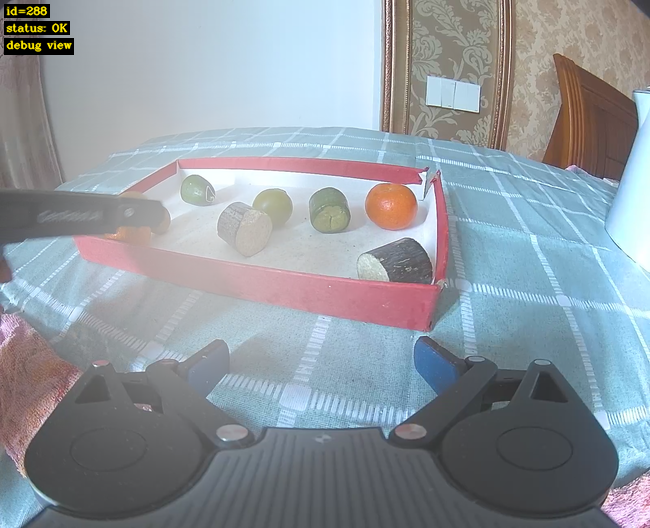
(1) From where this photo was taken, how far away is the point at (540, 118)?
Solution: around 76 cm
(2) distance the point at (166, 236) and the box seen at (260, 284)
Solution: around 14 cm
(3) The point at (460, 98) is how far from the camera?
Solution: around 71 cm
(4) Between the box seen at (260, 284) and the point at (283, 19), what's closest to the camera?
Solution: the box seen at (260, 284)
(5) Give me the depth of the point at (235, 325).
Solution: around 18 cm
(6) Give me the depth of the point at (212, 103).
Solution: around 80 cm
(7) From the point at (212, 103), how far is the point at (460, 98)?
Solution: around 75 cm
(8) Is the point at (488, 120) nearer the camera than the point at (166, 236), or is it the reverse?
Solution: the point at (166, 236)
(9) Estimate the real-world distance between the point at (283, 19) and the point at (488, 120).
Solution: around 68 cm
